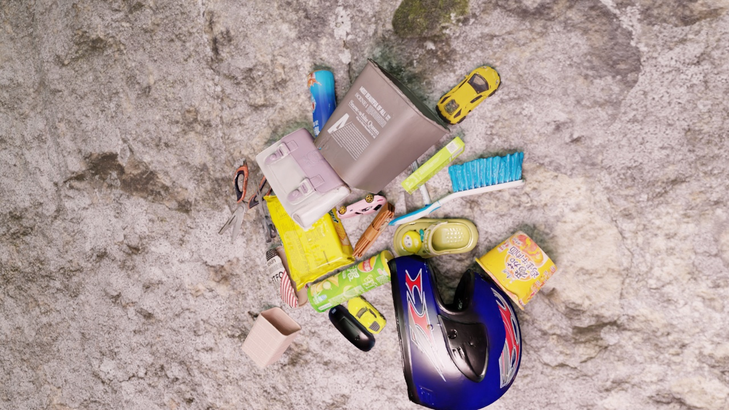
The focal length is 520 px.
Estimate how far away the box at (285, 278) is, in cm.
128.6
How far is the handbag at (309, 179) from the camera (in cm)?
118.9
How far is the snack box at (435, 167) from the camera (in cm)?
113.4
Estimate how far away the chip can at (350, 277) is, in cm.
120.8
